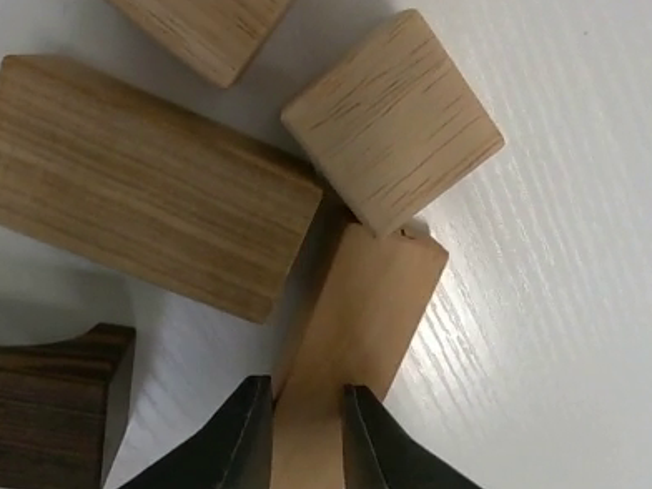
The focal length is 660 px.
Judging by the image, how wide do you think the tan cube located at (393, 125) is? Just about 29 mm.
What is the true 3D distance from the wide tan block located at (93, 167) to the tan cube located at (393, 125)? approx 54 mm
What's the camera's distance to the tan cube located at (393, 125)? Estimated at 116 mm.
Find the depth of the wide tan block located at (93, 167). About 116 mm from the camera.
